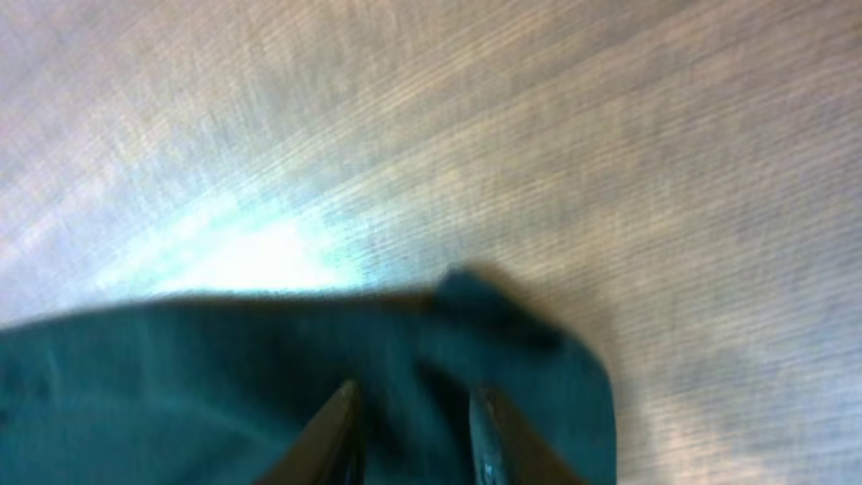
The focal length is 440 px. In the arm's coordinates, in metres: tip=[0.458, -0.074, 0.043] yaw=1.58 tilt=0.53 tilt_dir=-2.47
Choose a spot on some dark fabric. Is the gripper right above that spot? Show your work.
Dark fabric: at (163, 392)
Where the gripper would land: (477, 348)
Gap right in the picture ≈ -0.142 m
Gap up in the picture ≈ -0.035 m
Picture right, in the arm's axes = (cos(yaw), sin(yaw)) = (cos(1.58), sin(1.58)) = (-0.009, 1.000)
Picture up, in the arm's axes = (-sin(yaw), cos(yaw)) = (-1.000, -0.009)
Move = gap right × picture right + gap up × picture up = -0.142 × (-0.009, 1.000) + (-0.035) × (-1.000, -0.009) = (0.036, -0.142) m
Target = tip + move = (0.458, -0.074) + (0.036, -0.142) = (0.494, -0.216) m
Length of the move = √(0.036² + (-0.142)²) = 0.146 m
Lined up (within 0.02 m)? 0.146 ≥ 0.02, so no
